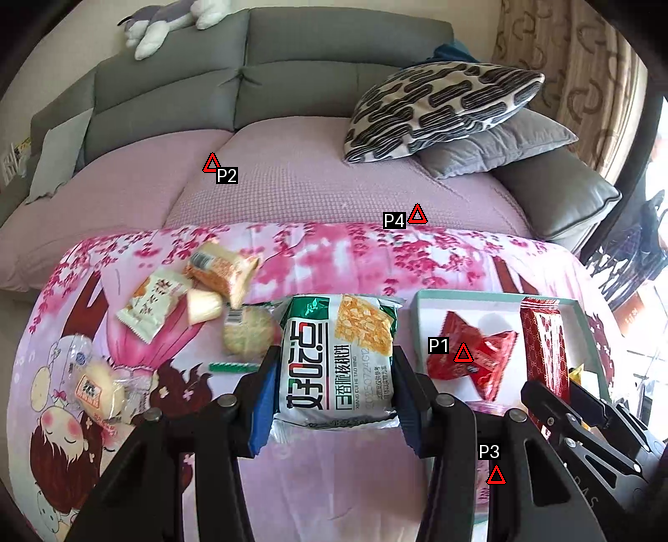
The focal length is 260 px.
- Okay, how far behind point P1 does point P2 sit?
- 29.1 centimeters
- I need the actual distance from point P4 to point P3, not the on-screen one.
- 38.6 centimeters
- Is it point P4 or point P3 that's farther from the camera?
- Point P4
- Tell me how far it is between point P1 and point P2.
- 58.8 centimeters
